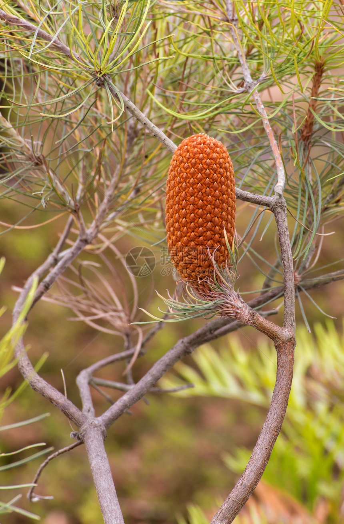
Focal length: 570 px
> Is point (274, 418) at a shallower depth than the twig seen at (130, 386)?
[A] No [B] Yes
[B] Yes
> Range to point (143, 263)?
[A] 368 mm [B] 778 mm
[A] 368 mm
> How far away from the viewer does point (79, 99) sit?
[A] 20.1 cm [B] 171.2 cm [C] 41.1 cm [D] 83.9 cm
[C] 41.1 cm
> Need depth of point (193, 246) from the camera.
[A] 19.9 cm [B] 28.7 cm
[B] 28.7 cm
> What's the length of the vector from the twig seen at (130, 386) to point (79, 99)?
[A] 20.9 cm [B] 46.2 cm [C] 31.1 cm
[A] 20.9 cm
